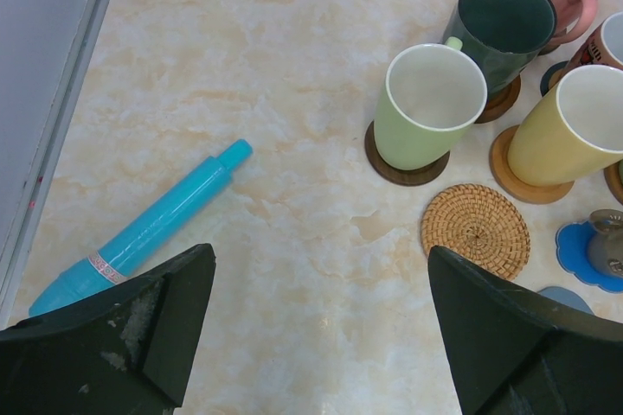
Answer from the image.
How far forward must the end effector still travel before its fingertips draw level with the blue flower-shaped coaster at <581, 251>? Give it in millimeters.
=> approx. 123 mm
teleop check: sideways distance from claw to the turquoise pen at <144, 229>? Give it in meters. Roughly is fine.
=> 0.15 m left
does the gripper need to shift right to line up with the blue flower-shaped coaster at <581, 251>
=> yep
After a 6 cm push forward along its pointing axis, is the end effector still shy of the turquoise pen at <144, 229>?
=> yep
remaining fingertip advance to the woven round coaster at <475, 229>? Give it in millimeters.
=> approx. 139 mm
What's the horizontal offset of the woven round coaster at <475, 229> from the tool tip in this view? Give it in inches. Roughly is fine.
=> 6 in right
